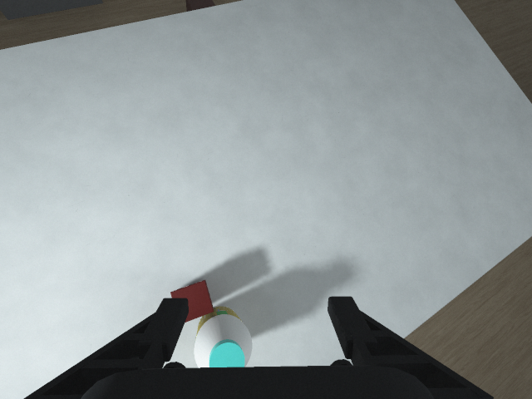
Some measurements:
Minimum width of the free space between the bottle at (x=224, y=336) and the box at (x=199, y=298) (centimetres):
0.4 cm
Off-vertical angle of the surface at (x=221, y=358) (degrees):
90 deg
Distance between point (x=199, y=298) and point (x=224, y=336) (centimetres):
6.4 cm
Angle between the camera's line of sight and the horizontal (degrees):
70 deg
